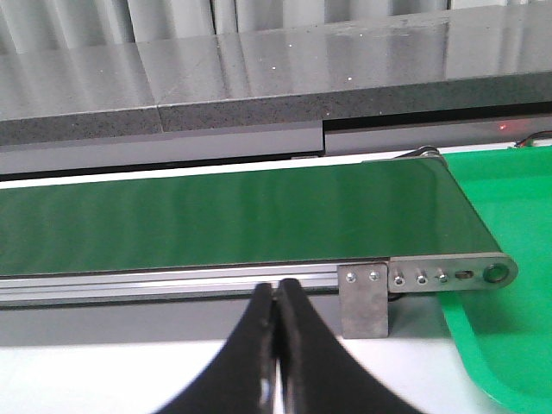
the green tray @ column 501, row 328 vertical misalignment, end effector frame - 127 millimeters down
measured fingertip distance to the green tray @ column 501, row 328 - 260 millimeters
